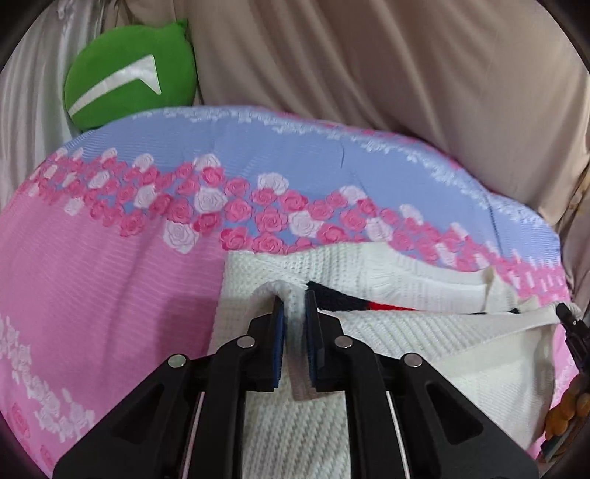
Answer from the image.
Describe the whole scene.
A white knit garment lies on a pink and blue bedspread patterned with pink and white roses, with black gripper parts reaching over it from the bottom of the view. Another black gripper appears to hold the garment's edge at the right. Behind the bed are beige and pale grey draped fabrics, and a green rounded object with a white stripe sits at the upper left.

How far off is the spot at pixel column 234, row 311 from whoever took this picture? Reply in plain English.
About 5.3 in.

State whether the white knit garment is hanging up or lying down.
Lying down, partly folded over

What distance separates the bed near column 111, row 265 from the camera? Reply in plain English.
Close to 6.3 in.

